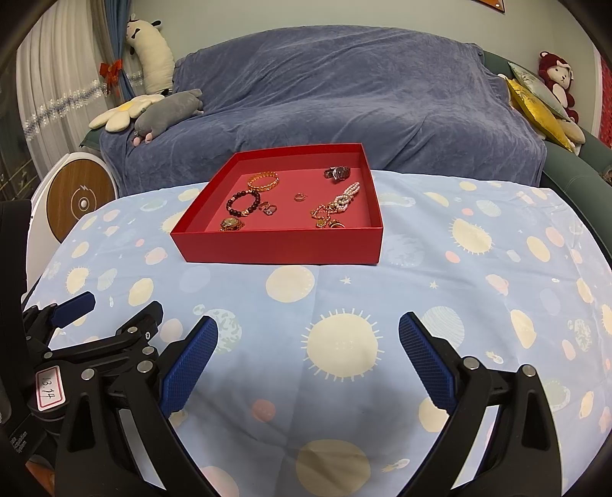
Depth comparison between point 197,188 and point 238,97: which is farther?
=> point 238,97
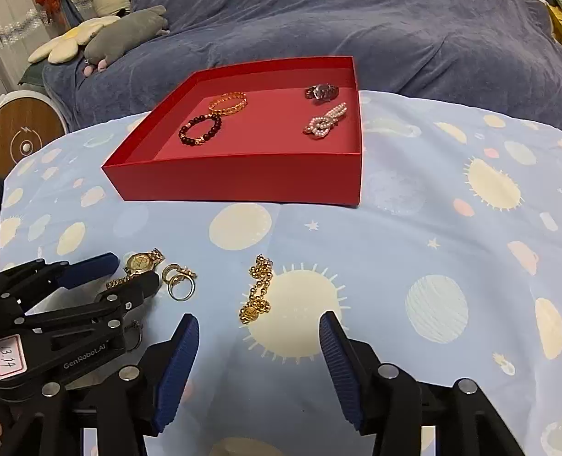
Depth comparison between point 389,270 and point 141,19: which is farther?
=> point 141,19
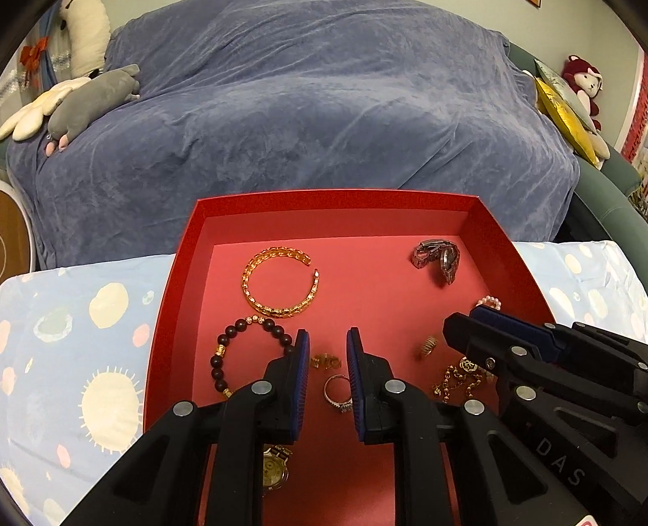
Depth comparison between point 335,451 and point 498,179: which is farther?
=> point 498,179
